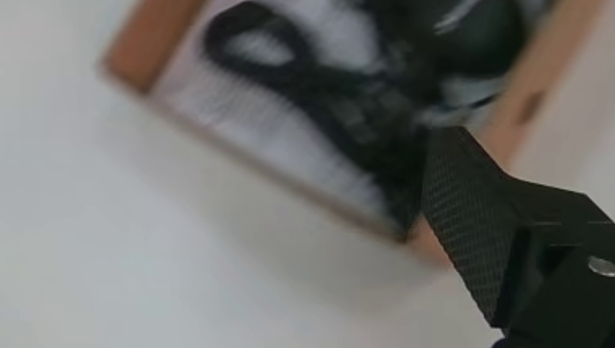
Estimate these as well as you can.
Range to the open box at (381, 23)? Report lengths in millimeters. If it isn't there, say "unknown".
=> About 403 mm
